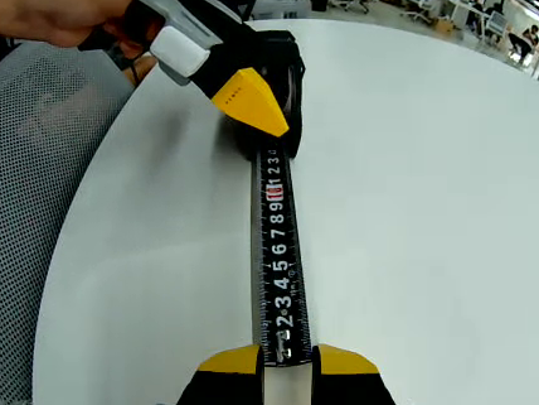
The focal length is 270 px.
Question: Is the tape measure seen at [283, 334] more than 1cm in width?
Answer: Yes.

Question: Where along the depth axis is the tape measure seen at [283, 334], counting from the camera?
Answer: 4.3in.

